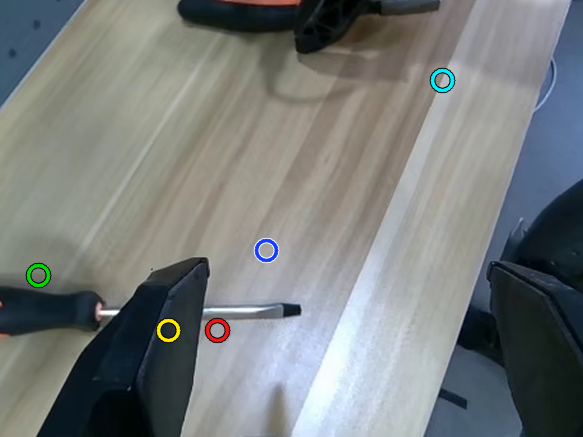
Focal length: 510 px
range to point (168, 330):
0.099 meters
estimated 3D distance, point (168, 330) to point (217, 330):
0.140 meters
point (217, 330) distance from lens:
0.236 meters
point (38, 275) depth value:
0.258 meters
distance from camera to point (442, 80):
0.285 meters
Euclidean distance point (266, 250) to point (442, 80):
0.139 meters
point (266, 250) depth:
0.251 meters
